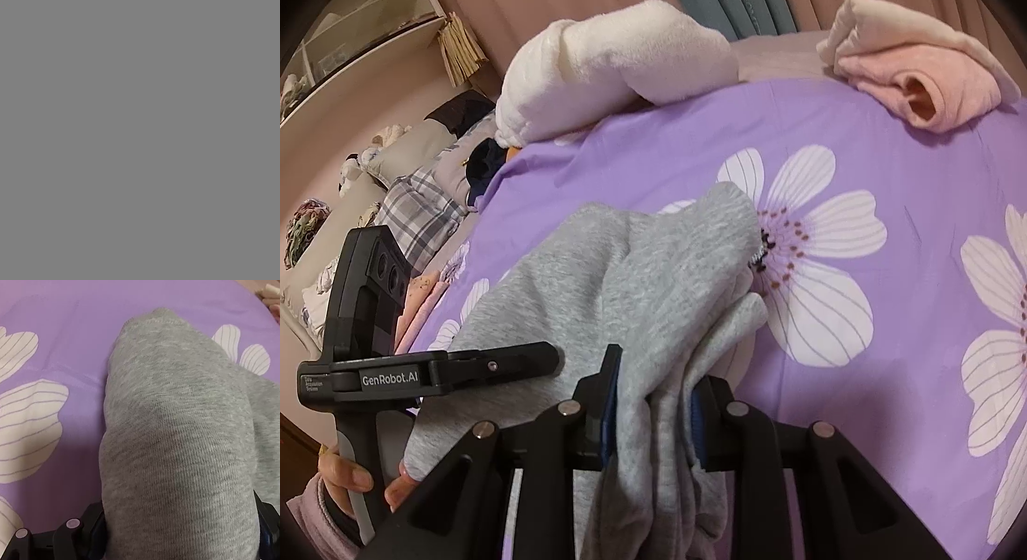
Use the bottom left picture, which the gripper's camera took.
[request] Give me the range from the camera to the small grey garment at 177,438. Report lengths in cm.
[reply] Approx. 7.2 cm
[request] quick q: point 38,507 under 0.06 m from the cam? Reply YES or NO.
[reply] NO
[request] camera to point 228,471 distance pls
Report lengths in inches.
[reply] Approx. 2.5 in
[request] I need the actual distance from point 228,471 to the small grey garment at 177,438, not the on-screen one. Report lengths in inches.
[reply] Approx. 0.9 in
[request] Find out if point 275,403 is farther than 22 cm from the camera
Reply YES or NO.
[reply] NO
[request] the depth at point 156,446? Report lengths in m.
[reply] Approx. 0.074 m
